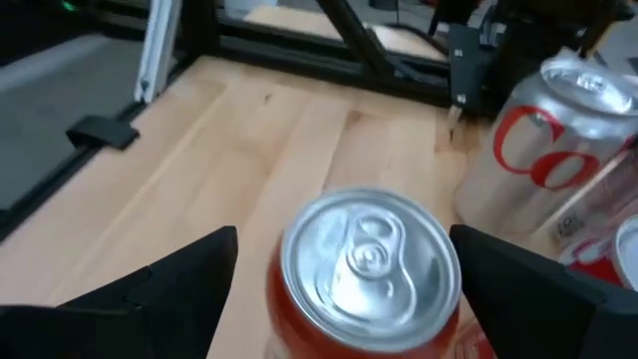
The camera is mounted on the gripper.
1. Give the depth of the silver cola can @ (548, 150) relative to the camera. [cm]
18.0 cm
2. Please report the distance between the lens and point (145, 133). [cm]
30.1 cm
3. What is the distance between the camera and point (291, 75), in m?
0.386 m
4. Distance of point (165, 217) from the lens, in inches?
9.5 in
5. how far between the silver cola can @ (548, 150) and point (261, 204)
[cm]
19.3 cm
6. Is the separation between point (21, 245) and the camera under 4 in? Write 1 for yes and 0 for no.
0
